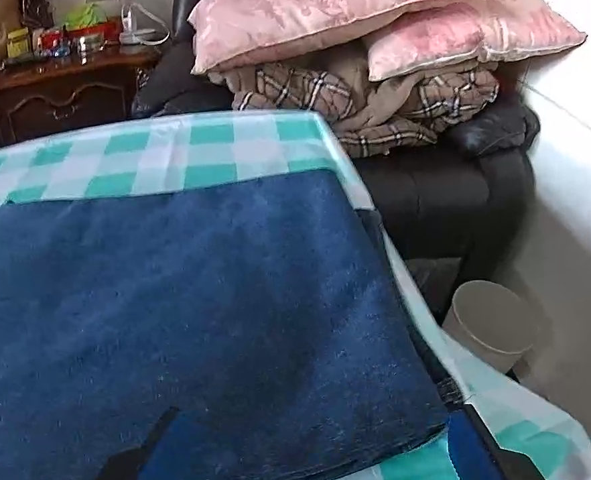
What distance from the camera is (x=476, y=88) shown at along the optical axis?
2.587 feet

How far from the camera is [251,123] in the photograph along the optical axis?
0.555m

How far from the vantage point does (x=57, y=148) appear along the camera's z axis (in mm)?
501

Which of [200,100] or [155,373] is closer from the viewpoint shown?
[155,373]

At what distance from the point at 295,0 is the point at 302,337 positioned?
666mm

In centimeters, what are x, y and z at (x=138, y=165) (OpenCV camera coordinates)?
(-18.3, -9.2, 45.6)

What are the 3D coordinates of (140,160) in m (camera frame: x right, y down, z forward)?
(-0.184, -0.099, 0.465)

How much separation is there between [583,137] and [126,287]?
929mm

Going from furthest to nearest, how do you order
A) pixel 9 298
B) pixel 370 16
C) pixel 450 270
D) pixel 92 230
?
1. pixel 450 270
2. pixel 370 16
3. pixel 92 230
4. pixel 9 298

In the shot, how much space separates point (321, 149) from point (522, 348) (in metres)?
0.740

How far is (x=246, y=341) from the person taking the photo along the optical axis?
23.3 cm

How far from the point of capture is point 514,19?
708mm

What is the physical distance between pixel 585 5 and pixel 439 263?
0.738 m

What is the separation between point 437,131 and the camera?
88.3cm

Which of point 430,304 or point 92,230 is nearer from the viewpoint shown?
point 92,230

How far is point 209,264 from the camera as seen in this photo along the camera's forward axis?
10.81 inches

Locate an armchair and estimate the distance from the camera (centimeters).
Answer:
(453,186), 84.0 centimeters

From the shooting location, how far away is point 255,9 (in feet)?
2.235
